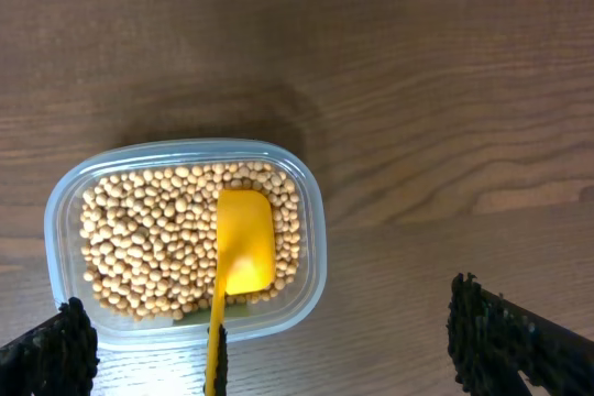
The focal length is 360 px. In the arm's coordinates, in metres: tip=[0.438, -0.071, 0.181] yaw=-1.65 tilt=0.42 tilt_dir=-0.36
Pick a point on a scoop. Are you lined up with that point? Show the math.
Scoop: at (245, 229)
Going straight down, the gripper lands at: (234, 252)
Gap right in the picture ≈ 0.007 m
Gap up in the picture ≈ 0.013 m
Picture right, in the arm's axes = (cos(yaw), sin(yaw)) = (cos(-1.65), sin(-1.65)) = (-0.079, -0.997)
Picture up, in the arm's axes = (-sin(yaw), cos(yaw)) = (0.997, -0.079)
Move = gap right * picture right + gap up * picture up = 0.007 * (-0.079, -0.997) + 0.013 * (0.997, -0.079) = (0.012, -0.008) m
Goal = tip + move = (0.438, -0.071) + (0.012, -0.008) = (0.450, -0.079) m
Length of the move = sqrt(0.012^2 + (-0.008)^2) = 0.014 m
Lined up (within 0.02 m)? 0.014 < 0.02, so yes
